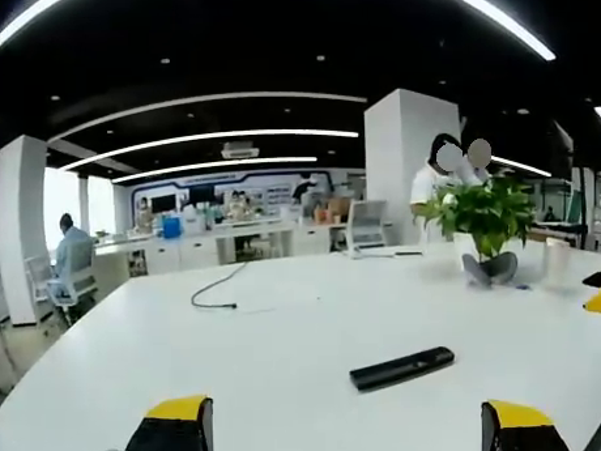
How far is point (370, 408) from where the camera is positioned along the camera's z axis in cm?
25.4

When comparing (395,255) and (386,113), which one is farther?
(386,113)

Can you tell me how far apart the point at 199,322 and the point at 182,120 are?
4.200 meters

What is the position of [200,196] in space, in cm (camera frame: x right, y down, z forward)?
(-192.2, -58.7, 504.2)

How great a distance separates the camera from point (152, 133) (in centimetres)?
405.6

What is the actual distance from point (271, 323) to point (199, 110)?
13.094 ft

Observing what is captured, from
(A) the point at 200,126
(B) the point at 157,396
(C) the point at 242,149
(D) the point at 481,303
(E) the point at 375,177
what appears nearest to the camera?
(B) the point at 157,396

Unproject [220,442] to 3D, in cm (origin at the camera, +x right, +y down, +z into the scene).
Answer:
(-9.8, 21.8, 21.6)

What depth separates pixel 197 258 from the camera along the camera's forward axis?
99.87 inches

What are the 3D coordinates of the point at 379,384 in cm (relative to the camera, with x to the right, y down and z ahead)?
(9.3, 19.7, 29.1)

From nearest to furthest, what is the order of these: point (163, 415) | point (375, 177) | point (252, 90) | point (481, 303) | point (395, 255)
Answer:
point (163, 415)
point (481, 303)
point (395, 255)
point (252, 90)
point (375, 177)

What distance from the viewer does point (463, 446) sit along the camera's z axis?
16.3 centimetres

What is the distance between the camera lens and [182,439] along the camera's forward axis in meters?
0.063

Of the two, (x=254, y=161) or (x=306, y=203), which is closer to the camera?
(x=306, y=203)

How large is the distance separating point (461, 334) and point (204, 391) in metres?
0.424

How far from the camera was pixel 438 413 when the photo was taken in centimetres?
22.0

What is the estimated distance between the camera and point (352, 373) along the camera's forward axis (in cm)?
31.1

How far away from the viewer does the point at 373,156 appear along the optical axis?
367.6 cm

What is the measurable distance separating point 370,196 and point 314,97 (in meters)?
1.609

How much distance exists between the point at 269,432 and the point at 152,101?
3681mm

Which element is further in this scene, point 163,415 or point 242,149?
point 242,149

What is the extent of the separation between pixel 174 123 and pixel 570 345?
4794 mm

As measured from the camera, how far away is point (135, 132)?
381.2 centimetres
